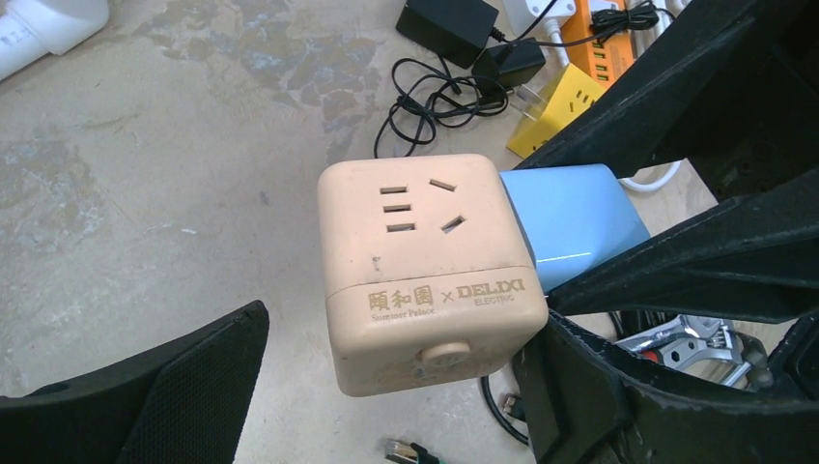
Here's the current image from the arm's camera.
If a robot used the orange power strip's position as its estimate of where the beige cube socket is, which way would that estimate be off in the image, left or right?
A: left B: right
Answer:
B
Suppose the camera faces due south. Is the orange power strip on the east or west side of the beige cube socket?
A: east B: west
Answer:
B
Suppose the orange power strip were placed in the beige cube socket's spot. Would it appear smaller in the camera image than it does now?
A: yes B: no
Answer:
B
